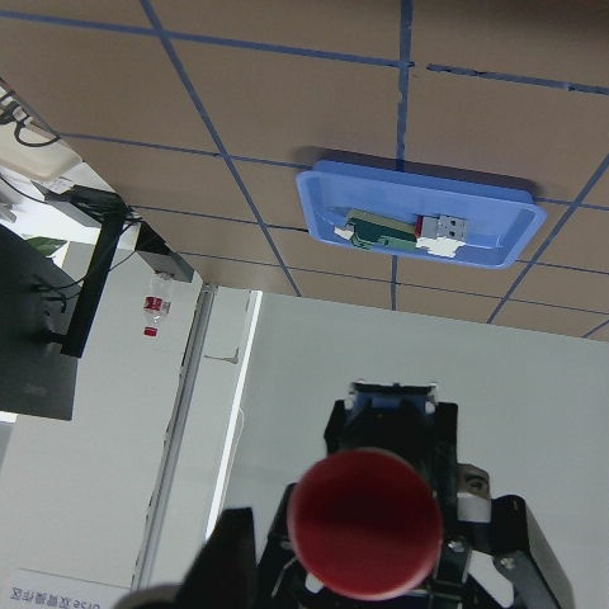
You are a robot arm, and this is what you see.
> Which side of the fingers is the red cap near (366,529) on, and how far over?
Left: 1.7cm
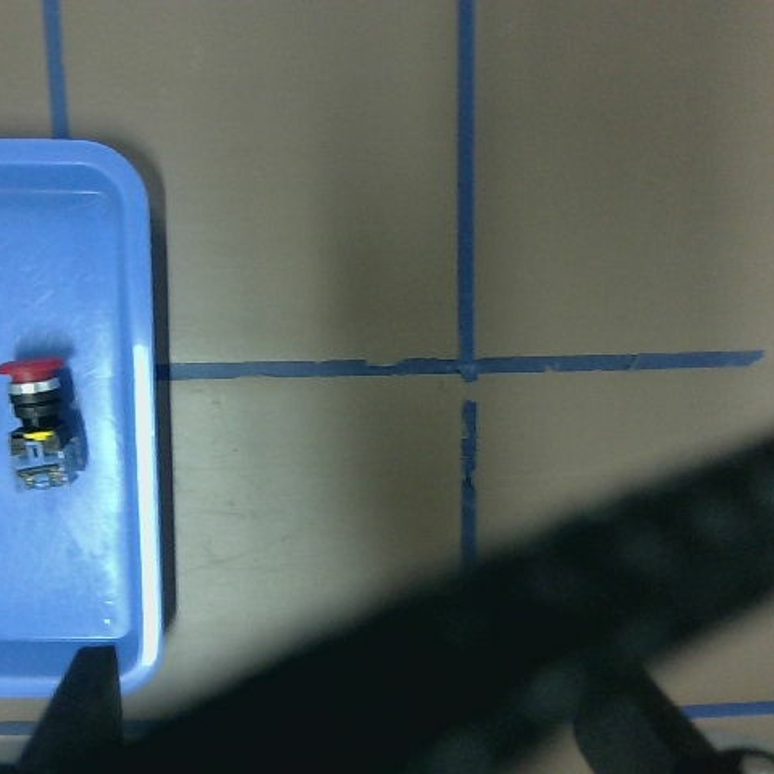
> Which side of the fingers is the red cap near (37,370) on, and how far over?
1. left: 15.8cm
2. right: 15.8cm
1
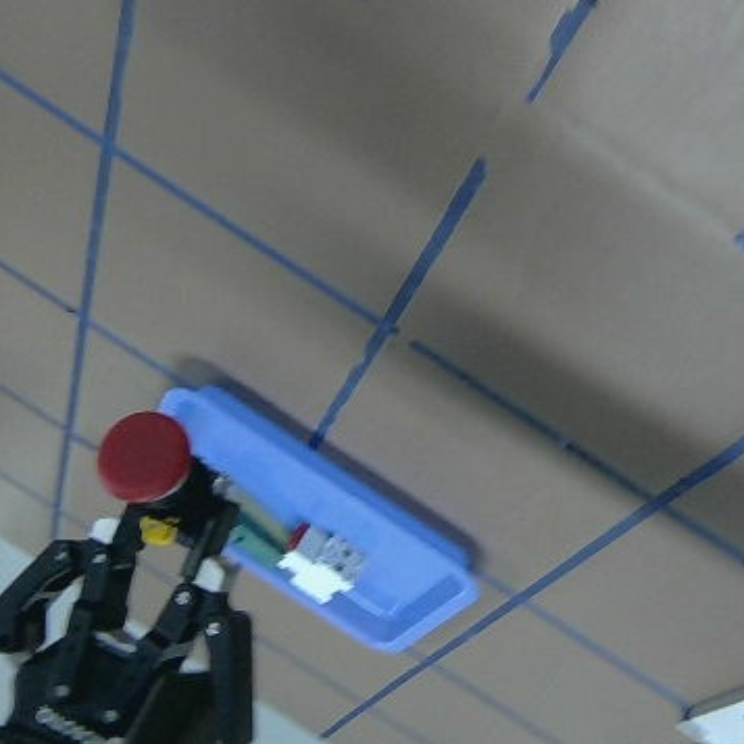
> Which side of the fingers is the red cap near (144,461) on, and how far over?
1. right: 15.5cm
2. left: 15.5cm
2
